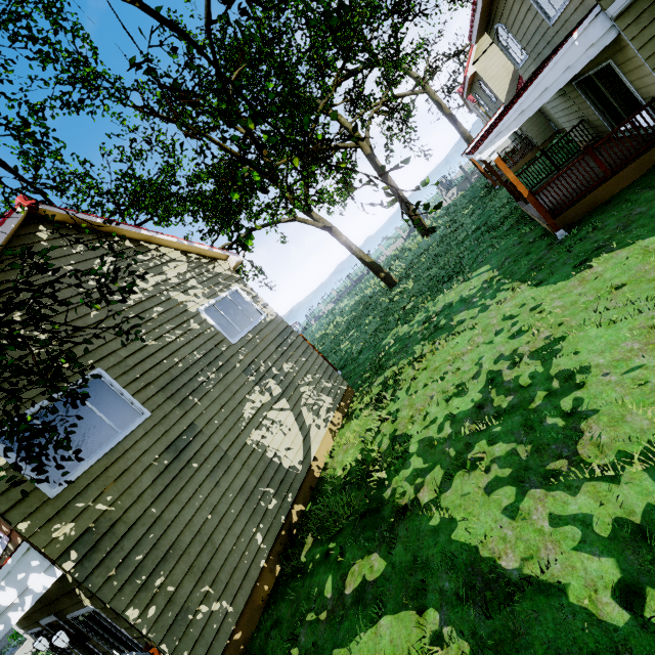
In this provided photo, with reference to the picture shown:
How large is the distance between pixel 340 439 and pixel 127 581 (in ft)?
18.5

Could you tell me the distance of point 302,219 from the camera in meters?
22.0

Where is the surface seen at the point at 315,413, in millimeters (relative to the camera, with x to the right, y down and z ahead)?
(-354, 2599, 9844)

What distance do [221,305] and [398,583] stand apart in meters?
8.09

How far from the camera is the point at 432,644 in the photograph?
11.0ft

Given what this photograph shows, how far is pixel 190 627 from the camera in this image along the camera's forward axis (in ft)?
17.4

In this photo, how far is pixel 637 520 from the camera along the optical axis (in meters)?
2.95

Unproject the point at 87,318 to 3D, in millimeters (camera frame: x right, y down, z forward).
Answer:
(-5164, -187, 7047)

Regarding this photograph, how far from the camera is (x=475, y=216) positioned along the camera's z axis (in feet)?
64.6

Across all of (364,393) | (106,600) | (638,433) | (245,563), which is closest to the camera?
(638,433)

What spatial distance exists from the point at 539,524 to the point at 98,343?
8083mm

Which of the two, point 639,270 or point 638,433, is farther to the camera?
point 639,270

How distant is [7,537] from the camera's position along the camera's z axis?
4.96 meters

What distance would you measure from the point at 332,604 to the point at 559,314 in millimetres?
6247

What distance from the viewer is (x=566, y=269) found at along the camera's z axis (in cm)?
716

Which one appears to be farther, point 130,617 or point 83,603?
point 83,603

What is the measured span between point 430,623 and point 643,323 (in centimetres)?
472

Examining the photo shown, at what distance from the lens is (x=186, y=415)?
286 inches

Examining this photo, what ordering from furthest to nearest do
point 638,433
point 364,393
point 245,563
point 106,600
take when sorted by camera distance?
point 364,393 → point 245,563 → point 106,600 → point 638,433

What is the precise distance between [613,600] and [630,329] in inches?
139

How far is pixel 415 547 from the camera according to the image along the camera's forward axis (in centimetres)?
457

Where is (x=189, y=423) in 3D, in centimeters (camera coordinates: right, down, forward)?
(-303, 210, 720)

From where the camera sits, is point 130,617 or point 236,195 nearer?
point 236,195
